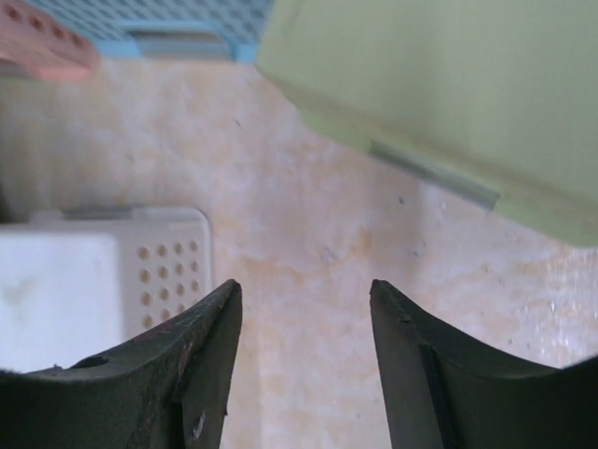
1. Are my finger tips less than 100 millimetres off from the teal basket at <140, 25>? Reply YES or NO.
NO
